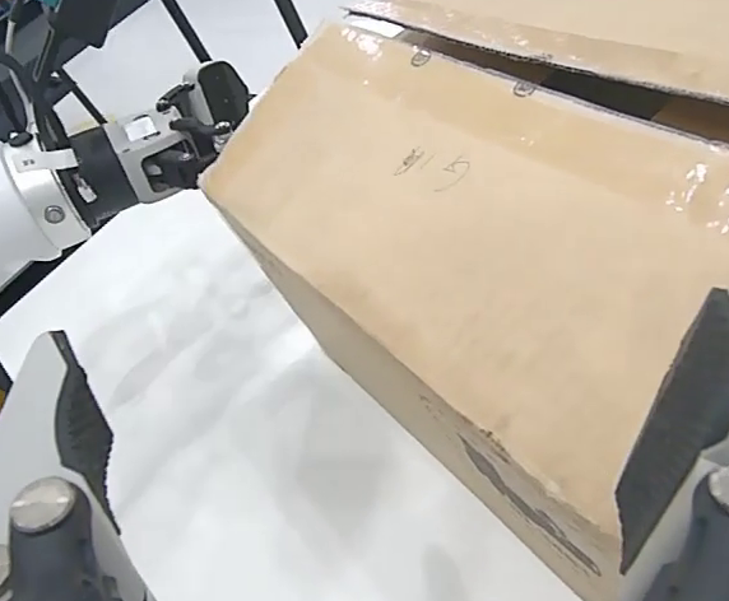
From where the picture was taken, the point at (469,359) is about 20.1 cm away.
The range from the camera to the point at (131,158) is 39.8 cm.
The depth of the point at (431,133) is 25.8 cm.
The z-distance from the camera to the point at (121,374) is 52.3 cm.
The depth gap between the point at (646,82) and the farther point at (157,340) is 32.9 cm.
